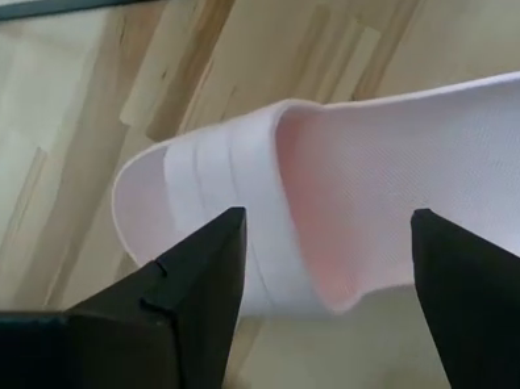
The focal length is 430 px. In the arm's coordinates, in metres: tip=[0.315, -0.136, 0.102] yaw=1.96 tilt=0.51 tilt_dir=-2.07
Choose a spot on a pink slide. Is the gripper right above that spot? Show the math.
Pink slide: pixel (514, 151)
Going straight down, the gripper lands at: (387, 204)
Error right in the picture ≈ 0.055 m
Error up in the picture ≈ 0.024 m
Picture right, in the arm's axes = (cos(yaw), sin(yaw)) = (cos(1.96), sin(1.96)) = (-0.379, 0.925)
Picture up, in the arm's axes = (-sin(yaw), cos(yaw)) = (-0.925, -0.379)
Move = error right × picture right + error up × picture up = 0.055 × (-0.379, 0.925) + 0.024 × (-0.925, -0.379) = (-0.043, 0.042) m
Target = tip + move = (0.315, -0.136) + (-0.043, 0.042) = (0.272, -0.094) m
Distance to move = √((-0.043)² + 0.042²) = 0.060 m
Lined up (within 0.02 m)? 0.060 ≥ 0.02, so no
